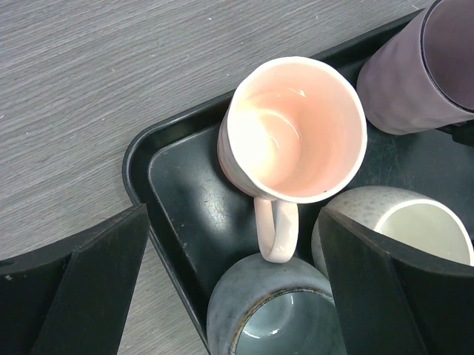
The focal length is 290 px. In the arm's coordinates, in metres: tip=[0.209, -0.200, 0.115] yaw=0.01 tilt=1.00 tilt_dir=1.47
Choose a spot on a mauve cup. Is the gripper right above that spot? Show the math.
Mauve cup: at (415, 85)
Spot straight below the gripper: (213, 210)
Offset right in the image: about 0.134 m
Offset up in the image: about 0.090 m
Image right, in the arm's axes = (cos(yaw), sin(yaw)) = (cos(0.01), sin(0.01)) = (1.000, 0.010)
Image up, in the arm's axes = (-sin(yaw), cos(yaw)) = (-0.010, 1.000)
Move = offset right * image right + offset up * image up = 0.134 * (1.000, 0.010) + 0.090 * (-0.010, 1.000) = (0.133, 0.091) m
Target = tip + move = (0.209, -0.200) + (0.133, 0.091) = (0.342, -0.109) m
Length of the move = sqrt(0.133^2 + 0.091^2) = 0.161 m
Lined up (within 0.02 m)? 0.161 >= 0.02, so no
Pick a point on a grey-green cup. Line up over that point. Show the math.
Grey-green cup: at (270, 308)
Spot straight below the gripper: (213, 210)
Offset right in the image: about 0.047 m
Offset up in the image: about -0.079 m
Image right, in the arm's axes = (cos(yaw), sin(yaw)) = (cos(0.01), sin(0.01)) = (1.000, 0.010)
Image up, in the arm's axes = (-sin(yaw), cos(yaw)) = (-0.010, 1.000)
Move = offset right * image right + offset up * image up = 0.047 * (1.000, 0.010) + (-0.079) * (-0.010, 1.000) = (0.048, -0.079) m
Target = tip + move = (0.209, -0.200) + (0.048, -0.079) = (0.257, -0.279) m
Length of the move = sqrt(0.048^2 + (-0.079)^2) = 0.092 m
Lined up already (within 0.02 m)? 0.092 >= 0.02, so no
